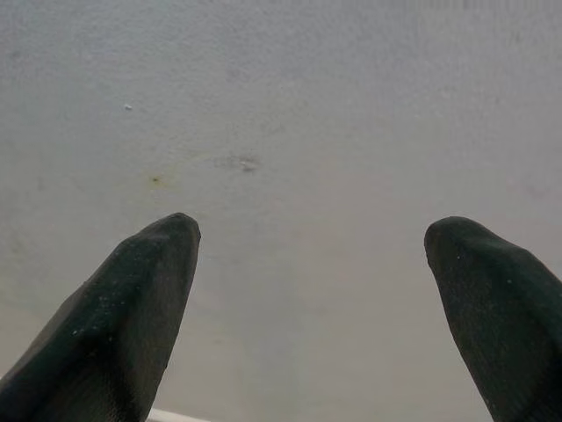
Can you tell how far pixel (25, 127) is from the camera?
[a] 5.9 in [b] 10.7 in

[b] 10.7 in

Can you tell how far pixel (307, 170) is from the camera?
[a] 10.0 in [b] 2.9 in [c] 5.3 in

[a] 10.0 in

Can you tell how far pixel (311, 221) is from the camera?
[a] 11.1 in [b] 7.4 in [c] 4.9 in [d] 16.8 in

[a] 11.1 in

Can you tell how far pixel (222, 64) is from the camera?
[a] 8.5 in [b] 4.0 in

[a] 8.5 in

